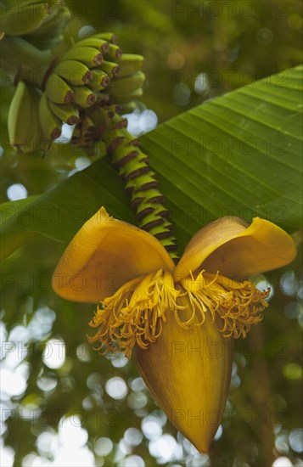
I'm trying to figure out if the banana flower or the green banana located at (25, 120) is closer to the camera. Which?
banana flower
Say the depth of the ribbed stalk located at (137, 180). I need it in mm. Leave out the unit.
1114
Depth of the yellow petal located at (189, 377) from the viewer, in mm? Leave out the unit.
949
For the spot at pixel (152, 137) and the spot at pixel (127, 238), whose distance to the camera is larger?
spot at pixel (152, 137)
How far is the spot at pixel (127, 92) from me, looking through this camera, in mm? Leave out the unit.
1193
how far away is the spot at pixel (51, 32) from the camera in this shot
I need it in mm. Leave out the unit.
1240
